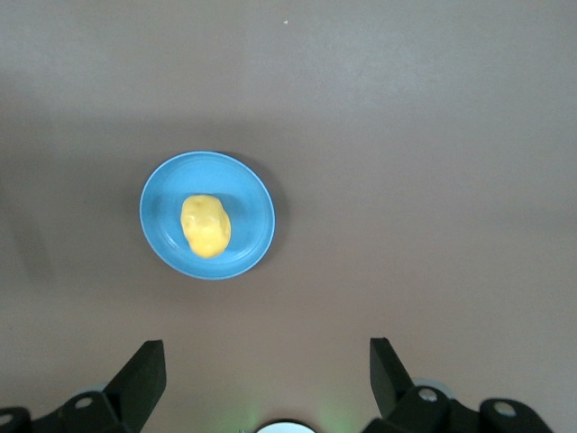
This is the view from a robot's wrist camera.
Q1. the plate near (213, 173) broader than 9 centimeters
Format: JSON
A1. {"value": true}

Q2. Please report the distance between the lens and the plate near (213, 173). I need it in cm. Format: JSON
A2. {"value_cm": 50.7}

